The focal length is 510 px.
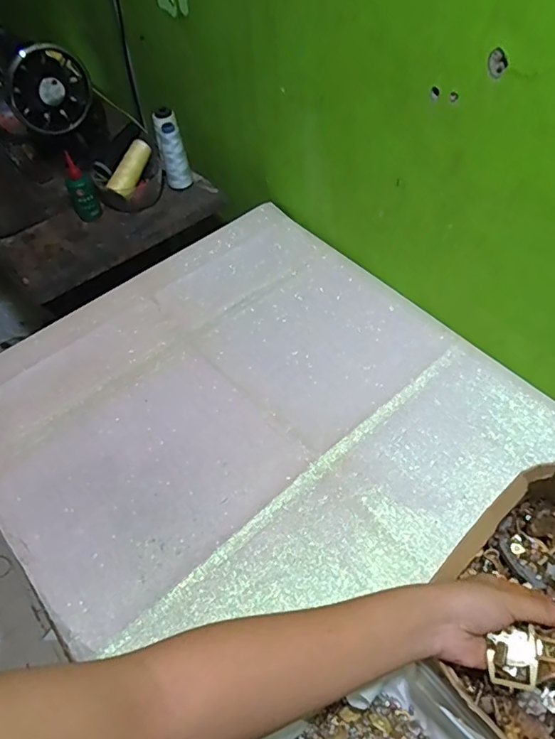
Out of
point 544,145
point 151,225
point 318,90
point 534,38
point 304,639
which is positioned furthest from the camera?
point 151,225

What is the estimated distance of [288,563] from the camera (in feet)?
1.785

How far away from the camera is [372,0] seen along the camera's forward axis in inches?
21.49

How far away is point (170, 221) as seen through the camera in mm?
924

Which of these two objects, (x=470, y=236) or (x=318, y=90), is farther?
(x=318, y=90)

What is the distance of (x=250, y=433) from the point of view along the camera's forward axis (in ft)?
2.115

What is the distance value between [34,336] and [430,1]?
2.121ft

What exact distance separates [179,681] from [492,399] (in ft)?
1.642

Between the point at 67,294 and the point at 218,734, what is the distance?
0.717m

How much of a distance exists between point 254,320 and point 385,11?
0.403 metres

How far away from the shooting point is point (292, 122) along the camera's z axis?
76.5 centimetres

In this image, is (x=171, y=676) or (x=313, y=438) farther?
(x=313, y=438)

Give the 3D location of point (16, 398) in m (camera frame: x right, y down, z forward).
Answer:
(-0.357, 0.039, 0.694)

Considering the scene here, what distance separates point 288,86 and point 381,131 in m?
0.183

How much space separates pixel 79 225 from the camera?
93.1cm

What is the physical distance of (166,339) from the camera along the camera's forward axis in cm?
74.9

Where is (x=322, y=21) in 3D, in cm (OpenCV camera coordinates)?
(5.5, -42.1, 61.5)

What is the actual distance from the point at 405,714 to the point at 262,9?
33.49 inches

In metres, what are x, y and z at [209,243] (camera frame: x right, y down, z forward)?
(-0.113, -0.210, 0.844)

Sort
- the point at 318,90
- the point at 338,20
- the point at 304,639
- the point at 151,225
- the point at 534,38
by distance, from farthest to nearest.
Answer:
1. the point at 151,225
2. the point at 318,90
3. the point at 338,20
4. the point at 534,38
5. the point at 304,639

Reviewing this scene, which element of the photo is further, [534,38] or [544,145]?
[544,145]

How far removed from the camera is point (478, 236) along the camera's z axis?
60.9 centimetres

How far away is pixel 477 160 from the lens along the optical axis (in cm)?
55.1
